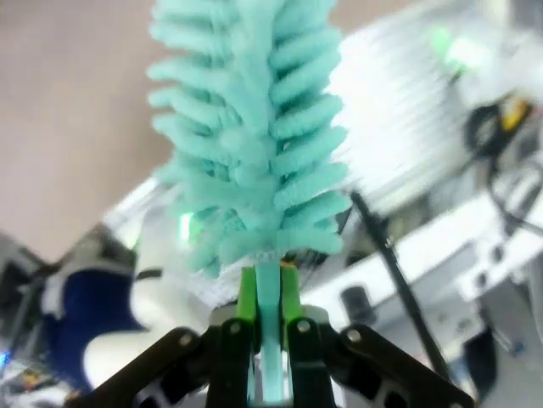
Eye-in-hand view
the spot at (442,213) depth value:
716 mm.
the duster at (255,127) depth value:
99 mm.
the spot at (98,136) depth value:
397 mm.
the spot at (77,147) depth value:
398 mm.
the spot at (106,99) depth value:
367 mm.
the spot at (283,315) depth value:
113 mm.
